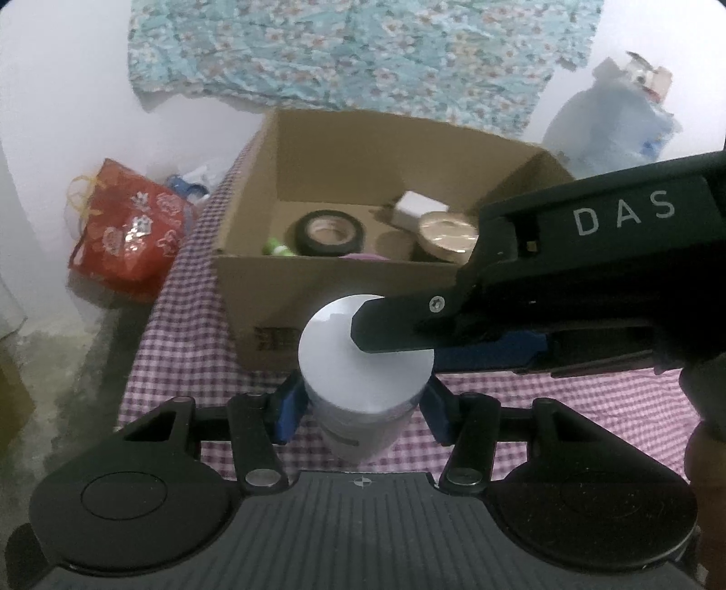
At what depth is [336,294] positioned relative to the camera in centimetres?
16.4

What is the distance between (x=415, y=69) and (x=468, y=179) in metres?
0.652

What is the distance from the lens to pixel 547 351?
118 millimetres

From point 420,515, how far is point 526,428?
0.050m

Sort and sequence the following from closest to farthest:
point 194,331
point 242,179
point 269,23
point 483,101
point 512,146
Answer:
point 242,179
point 194,331
point 512,146
point 269,23
point 483,101

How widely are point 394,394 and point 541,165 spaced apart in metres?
0.353

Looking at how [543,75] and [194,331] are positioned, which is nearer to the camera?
[194,331]

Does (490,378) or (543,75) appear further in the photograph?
(543,75)

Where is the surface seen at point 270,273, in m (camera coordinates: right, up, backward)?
(-0.042, 0.011, -0.150)

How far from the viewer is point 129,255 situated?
551 mm

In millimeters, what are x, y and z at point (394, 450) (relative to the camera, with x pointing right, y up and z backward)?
(20, -97, -201)

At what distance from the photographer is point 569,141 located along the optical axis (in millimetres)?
946

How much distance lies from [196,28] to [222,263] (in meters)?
0.939

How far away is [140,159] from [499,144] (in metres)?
0.981

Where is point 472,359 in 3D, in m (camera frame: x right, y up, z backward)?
(0.045, -0.026, -0.134)

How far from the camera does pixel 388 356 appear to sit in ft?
0.365

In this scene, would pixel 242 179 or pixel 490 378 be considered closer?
pixel 242 179

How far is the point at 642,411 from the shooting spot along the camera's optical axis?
0.242 meters

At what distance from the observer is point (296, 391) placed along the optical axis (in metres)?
0.113

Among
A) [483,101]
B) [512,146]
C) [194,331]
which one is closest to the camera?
[194,331]

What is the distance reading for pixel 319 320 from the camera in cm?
11.9

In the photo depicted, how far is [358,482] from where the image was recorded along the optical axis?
0.199 ft

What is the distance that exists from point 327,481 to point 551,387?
9.92 inches
